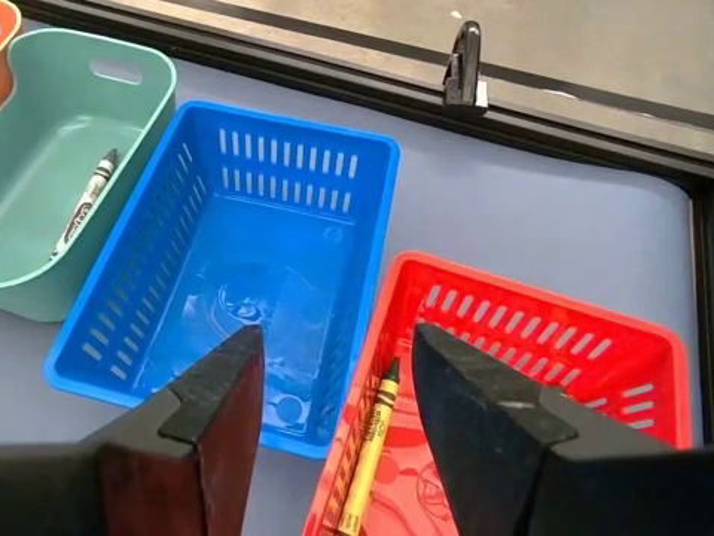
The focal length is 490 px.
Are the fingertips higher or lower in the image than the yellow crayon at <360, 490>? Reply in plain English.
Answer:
The fingertips are higher in the image.
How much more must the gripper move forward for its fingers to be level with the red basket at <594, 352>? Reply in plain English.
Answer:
The remaining forward travel before the fingers are even with the red basket at <594, 352> is 8 centimeters.
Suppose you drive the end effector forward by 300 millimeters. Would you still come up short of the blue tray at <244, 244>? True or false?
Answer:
false
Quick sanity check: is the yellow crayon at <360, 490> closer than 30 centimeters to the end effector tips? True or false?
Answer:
true
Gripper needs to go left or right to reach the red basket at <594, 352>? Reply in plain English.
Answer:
Relative to the gripper, the red basket at <594, 352> is on the right.
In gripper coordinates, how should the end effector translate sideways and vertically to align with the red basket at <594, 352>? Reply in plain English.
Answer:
The alignment correction needed for the red basket at <594, 352> in the gripper's frame is 11 centimeters to the right and 5 centimeters down.
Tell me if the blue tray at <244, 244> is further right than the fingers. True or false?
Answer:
false
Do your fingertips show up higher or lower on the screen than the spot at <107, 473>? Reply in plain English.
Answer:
The fingertips are higher in the photo.
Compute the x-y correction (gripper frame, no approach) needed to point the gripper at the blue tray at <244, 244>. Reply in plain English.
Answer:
To line the gripper up with the blue tray at <244, 244> in its own frame, it should move 4 centimeters to the left and 3 centimeters down.
